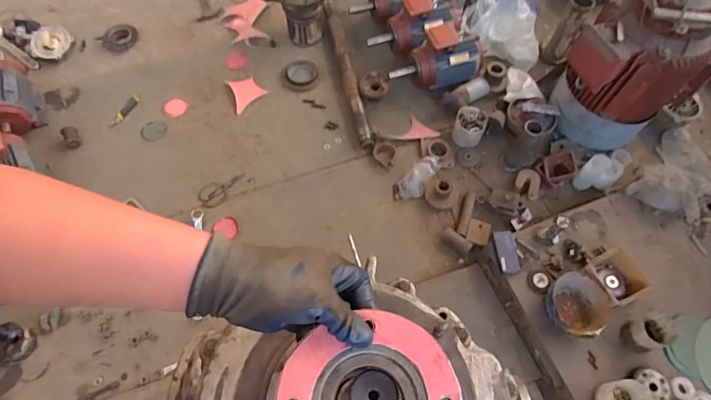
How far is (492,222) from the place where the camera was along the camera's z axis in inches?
61.18

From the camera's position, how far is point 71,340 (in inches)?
53.53

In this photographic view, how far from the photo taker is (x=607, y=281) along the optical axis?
1.360 metres

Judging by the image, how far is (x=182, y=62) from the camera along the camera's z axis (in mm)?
1877

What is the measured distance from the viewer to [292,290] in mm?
364

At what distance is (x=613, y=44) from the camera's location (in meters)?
1.330

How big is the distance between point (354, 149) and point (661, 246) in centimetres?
106.8

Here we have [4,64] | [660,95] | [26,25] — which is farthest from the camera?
[26,25]

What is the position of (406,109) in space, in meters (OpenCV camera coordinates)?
(0.199, -0.349, 1.747)

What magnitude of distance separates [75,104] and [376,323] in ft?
5.891

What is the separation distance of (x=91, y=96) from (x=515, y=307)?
5.719ft

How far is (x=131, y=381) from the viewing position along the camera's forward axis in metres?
1.316

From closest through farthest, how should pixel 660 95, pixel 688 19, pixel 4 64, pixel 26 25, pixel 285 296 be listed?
pixel 285 296 < pixel 688 19 < pixel 660 95 < pixel 4 64 < pixel 26 25

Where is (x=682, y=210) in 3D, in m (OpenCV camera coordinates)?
(1.085, 0.036, 1.498)

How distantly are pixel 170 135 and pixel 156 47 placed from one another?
47.9 centimetres

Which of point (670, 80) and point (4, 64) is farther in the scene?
point (4, 64)

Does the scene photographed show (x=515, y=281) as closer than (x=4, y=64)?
Yes

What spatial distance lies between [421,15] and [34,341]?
173.5cm

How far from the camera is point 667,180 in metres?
1.463

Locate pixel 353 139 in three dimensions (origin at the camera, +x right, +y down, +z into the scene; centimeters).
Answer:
(-0.6, -23.0, 170.8)

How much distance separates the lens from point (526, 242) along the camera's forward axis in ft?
4.763

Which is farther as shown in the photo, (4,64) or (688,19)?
(4,64)

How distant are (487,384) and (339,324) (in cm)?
37.3
